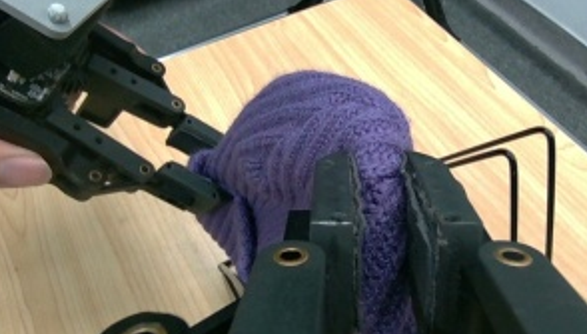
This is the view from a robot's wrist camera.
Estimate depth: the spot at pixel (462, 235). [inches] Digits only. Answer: 2.9
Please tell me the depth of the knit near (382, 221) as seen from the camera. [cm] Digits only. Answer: 9.5
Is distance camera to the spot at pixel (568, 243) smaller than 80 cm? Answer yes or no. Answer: yes
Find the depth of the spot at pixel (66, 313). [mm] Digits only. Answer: 331
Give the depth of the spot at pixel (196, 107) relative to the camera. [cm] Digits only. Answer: 43.9
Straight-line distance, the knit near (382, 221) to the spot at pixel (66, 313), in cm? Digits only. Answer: 31.2
